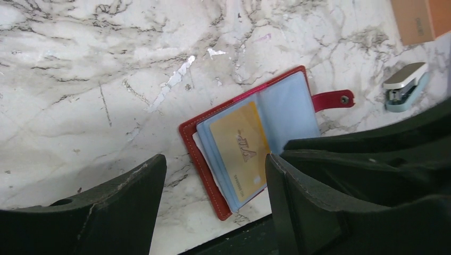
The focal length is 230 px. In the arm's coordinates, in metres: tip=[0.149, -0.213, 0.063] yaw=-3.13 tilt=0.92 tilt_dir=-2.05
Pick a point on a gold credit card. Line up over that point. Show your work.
Gold credit card: at (239, 146)
Where the gripper would land: (183, 147)
Error right in the image ≈ 0.051 m
Error up in the image ≈ -0.003 m
Image right, in the arm's axes = (cos(yaw), sin(yaw)) = (cos(-3.13), sin(-3.13)) = (-1.000, -0.012)
Image up, in the arm's axes = (-sin(yaw), cos(yaw)) = (0.012, -1.000)
Move = error right * image right + error up * image up = 0.051 * (-1.000, -0.012) + (-0.003) * (0.012, -1.000) = (-0.051, 0.002) m
New position = tip + move = (0.149, -0.213) + (-0.051, 0.002) = (0.098, -0.211) m
Length of the move = sqrt((-0.051)^2 + 0.002^2) = 0.051 m
Lined up to begin with (within 0.02 m)? 0.051 >= 0.02, so no
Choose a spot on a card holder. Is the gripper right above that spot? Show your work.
Card holder: at (290, 111)
Where the gripper would land: (183, 147)
Error right in the image ≈ 0.115 m
Error up in the image ≈ 0.030 m
Image right, in the arm's axes = (cos(yaw), sin(yaw)) = (cos(-3.13), sin(-3.13)) = (-1.000, -0.012)
Image up, in the arm's axes = (-sin(yaw), cos(yaw)) = (0.012, -1.000)
Move = error right * image right + error up * image up = 0.115 * (-1.000, -0.012) + 0.030 * (0.012, -1.000) = (-0.115, -0.031) m
New position = tip + move = (0.149, -0.213) + (-0.115, -0.031) = (0.034, -0.244) m
Length of the move = sqrt((-0.115)^2 + (-0.031)^2) = 0.119 m
Lined up (within 0.02 m)? 0.119 >= 0.02, so no
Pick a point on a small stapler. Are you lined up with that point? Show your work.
Small stapler: at (404, 85)
Where the gripper would land: (183, 147)
Error right in the image ≈ 0.344 m
Error up in the image ≈ 0.069 m
Image right, in the arm's axes = (cos(yaw), sin(yaw)) = (cos(-3.13), sin(-3.13)) = (-1.000, -0.012)
Image up, in the arm's axes = (-sin(yaw), cos(yaw)) = (0.012, -1.000)
Move = error right * image right + error up * image up = 0.344 * (-1.000, -0.012) + 0.069 * (0.012, -1.000) = (-0.343, -0.073) m
New position = tip + move = (0.149, -0.213) + (-0.343, -0.073) = (-0.194, -0.286) m
Length of the move = sqrt((-0.343)^2 + (-0.073)^2) = 0.351 m
Lined up (within 0.02 m)? 0.351 >= 0.02, so no
